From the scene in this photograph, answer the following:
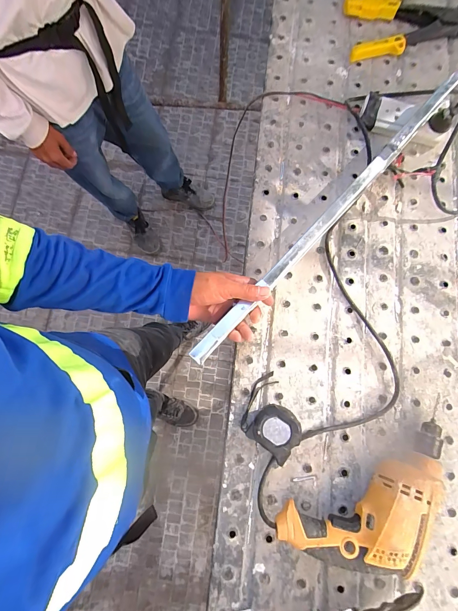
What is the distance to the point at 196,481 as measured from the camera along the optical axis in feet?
3.920

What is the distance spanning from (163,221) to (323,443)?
54.36 inches

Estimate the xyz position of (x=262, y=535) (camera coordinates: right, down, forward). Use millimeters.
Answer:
(48, 332, 417)

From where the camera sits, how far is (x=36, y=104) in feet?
2.122

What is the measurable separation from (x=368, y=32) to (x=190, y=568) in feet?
5.775

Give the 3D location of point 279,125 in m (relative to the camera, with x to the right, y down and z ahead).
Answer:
(0.097, -0.344, 0.590)

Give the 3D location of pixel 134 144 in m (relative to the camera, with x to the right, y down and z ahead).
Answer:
(-0.328, -0.552, 1.050)

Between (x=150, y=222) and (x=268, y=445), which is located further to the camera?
(x=150, y=222)

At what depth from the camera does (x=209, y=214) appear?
158.6 centimetres

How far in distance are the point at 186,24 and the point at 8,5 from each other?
1991 millimetres

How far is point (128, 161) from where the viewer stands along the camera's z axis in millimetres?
1676

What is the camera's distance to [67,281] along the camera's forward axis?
0.343 metres

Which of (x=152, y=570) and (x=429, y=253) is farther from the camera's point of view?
(x=152, y=570)

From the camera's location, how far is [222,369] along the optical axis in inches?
53.58

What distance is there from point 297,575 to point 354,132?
74.2 cm

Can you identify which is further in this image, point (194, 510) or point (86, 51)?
point (194, 510)

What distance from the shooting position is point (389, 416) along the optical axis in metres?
0.462

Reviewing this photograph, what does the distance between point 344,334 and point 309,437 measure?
17.2 centimetres

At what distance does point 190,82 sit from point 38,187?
111.3cm

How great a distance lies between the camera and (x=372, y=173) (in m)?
0.476

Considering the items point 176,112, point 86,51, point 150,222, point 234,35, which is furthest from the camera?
point 234,35

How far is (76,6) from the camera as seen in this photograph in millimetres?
592

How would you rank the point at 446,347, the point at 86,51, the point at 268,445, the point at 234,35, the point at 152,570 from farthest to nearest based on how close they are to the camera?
1. the point at 234,35
2. the point at 152,570
3. the point at 86,51
4. the point at 446,347
5. the point at 268,445
